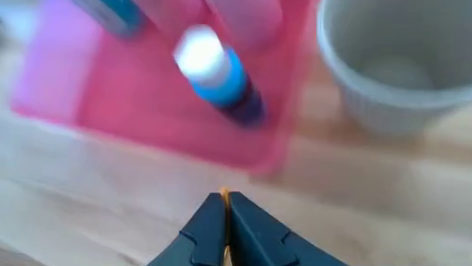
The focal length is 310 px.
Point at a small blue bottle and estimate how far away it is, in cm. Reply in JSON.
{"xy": [209, 64], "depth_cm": 16.8}
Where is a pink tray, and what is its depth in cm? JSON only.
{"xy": [103, 83], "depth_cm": 33.4}
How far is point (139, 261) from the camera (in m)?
0.272
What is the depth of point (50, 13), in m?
0.300
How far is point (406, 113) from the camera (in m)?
0.138
